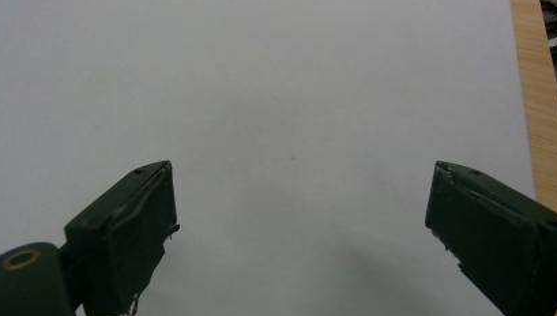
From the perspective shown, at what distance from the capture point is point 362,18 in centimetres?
21.1

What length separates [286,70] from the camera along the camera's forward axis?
7.21 inches

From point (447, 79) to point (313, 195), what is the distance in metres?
0.120

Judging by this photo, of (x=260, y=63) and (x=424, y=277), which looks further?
(x=260, y=63)

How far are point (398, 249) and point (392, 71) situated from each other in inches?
4.38

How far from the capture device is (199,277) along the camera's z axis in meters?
0.125

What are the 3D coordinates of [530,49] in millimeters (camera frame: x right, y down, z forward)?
(198, -85, 234)

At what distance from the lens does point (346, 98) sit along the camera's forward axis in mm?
175

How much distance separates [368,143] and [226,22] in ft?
0.410

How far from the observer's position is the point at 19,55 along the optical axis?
178mm

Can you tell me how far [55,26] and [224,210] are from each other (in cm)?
17.2

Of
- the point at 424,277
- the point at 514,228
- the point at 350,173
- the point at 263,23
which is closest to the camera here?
the point at 514,228

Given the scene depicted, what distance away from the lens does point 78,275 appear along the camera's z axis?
0.062 meters

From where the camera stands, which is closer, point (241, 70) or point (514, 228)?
point (514, 228)

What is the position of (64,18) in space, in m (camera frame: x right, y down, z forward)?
(-0.143, -0.094, 0.195)

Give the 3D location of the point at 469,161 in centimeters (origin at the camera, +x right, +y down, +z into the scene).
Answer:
(10.3, 0.2, 16.1)

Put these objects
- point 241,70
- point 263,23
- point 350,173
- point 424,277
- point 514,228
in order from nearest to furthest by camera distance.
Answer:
point 514,228, point 424,277, point 350,173, point 241,70, point 263,23

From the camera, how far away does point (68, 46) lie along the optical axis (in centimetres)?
18.3

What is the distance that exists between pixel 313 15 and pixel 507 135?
14.3 centimetres

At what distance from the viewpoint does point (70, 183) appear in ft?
0.463

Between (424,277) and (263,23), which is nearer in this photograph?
(424,277)

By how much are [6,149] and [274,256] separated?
0.477ft

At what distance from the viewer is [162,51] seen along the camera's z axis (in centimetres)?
18.5
